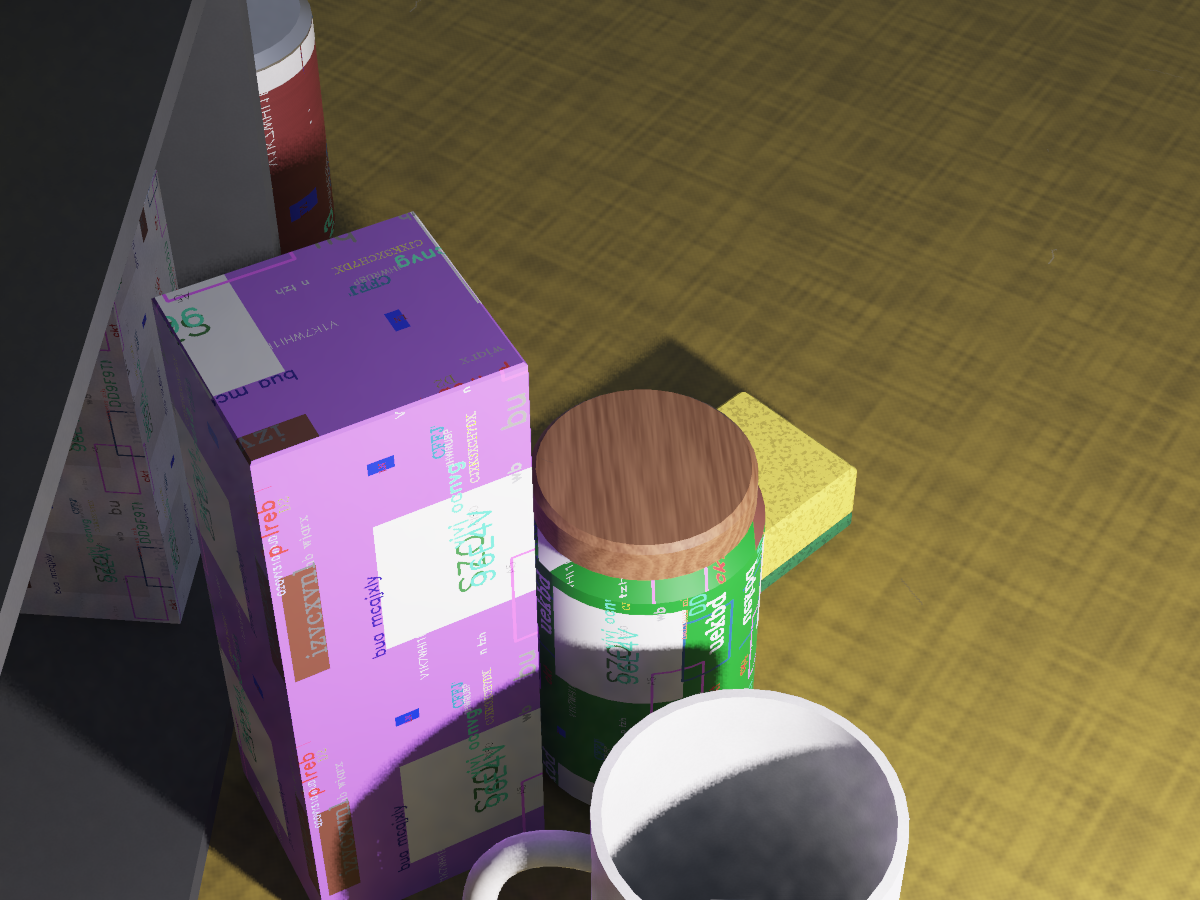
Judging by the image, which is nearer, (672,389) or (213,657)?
(213,657)

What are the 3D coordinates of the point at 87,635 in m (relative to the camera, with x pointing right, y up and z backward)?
(-0.176, -0.064, -0.770)

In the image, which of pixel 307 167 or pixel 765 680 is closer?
pixel 765 680

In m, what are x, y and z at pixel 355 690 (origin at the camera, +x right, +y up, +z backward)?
(-0.068, -0.067, -0.627)

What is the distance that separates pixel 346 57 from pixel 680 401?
406 millimetres

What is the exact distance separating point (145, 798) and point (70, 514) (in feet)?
0.32

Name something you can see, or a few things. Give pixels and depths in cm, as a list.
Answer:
- box (366, 552): 59.1 cm

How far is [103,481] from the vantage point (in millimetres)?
724

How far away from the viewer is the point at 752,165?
96.6 cm

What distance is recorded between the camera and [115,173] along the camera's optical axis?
60.0 centimetres

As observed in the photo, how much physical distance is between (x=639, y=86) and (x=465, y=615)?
0.43m

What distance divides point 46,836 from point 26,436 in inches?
8.84

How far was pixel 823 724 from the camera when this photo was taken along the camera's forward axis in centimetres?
62.8

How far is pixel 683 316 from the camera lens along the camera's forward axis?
0.90 metres

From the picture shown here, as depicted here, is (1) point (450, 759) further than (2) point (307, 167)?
No

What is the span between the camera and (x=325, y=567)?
58.7 cm

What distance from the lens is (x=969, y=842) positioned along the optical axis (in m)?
0.72

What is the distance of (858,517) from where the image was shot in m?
0.82
